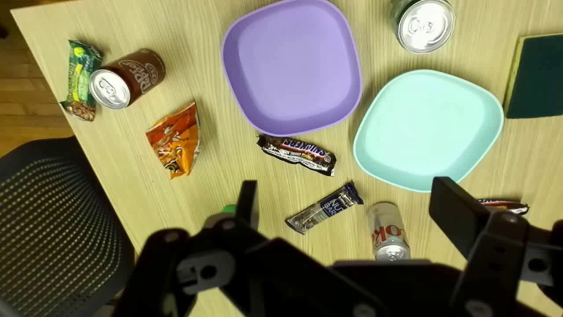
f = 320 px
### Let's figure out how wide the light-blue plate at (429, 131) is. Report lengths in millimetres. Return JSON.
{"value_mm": 181}

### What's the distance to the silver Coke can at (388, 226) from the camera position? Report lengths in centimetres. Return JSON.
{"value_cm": 51.5}

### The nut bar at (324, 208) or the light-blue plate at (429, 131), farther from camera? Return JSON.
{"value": "nut bar"}

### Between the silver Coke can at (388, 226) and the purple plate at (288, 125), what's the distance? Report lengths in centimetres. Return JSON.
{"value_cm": 22.7}

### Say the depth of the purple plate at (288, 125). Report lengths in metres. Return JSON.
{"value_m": 0.512}

